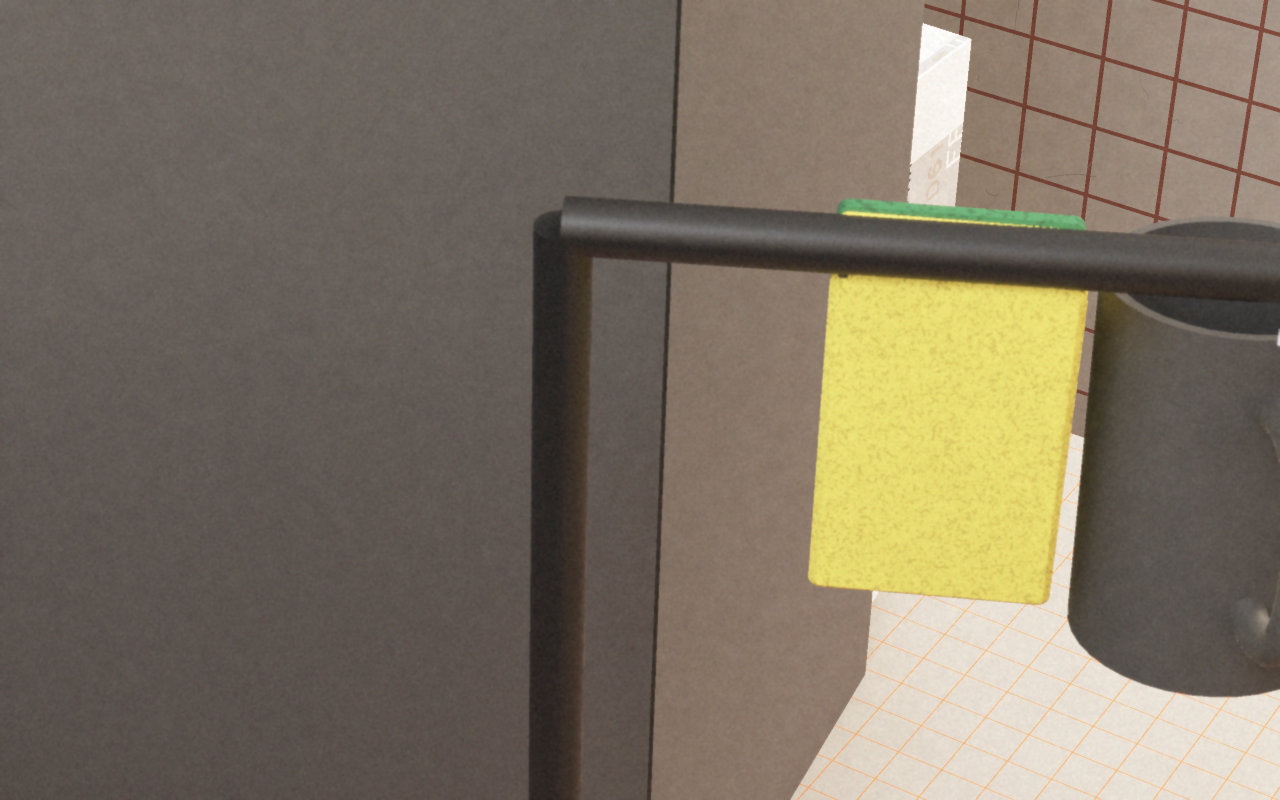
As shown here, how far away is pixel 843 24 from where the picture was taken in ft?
3.431

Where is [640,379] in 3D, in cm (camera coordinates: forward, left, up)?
(94.6, 0.0, 0.6)

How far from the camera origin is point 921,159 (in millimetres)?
1392

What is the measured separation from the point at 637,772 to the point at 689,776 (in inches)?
2.60

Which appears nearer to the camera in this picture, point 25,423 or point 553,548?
point 553,548

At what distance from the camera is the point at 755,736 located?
117.2 centimetres

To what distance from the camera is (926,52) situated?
1.380 meters

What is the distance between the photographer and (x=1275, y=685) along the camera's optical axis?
81.0cm

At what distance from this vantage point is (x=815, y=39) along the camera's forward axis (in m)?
1.020

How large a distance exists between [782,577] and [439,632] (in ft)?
0.675

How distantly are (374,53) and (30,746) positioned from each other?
10.33 inches

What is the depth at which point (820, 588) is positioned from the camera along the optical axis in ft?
3.963

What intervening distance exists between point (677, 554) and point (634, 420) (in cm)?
8.1

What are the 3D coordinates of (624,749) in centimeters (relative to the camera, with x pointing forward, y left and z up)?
(103.0, 0.5, -11.8)

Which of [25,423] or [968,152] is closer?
[25,423]

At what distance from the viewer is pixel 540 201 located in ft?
2.957
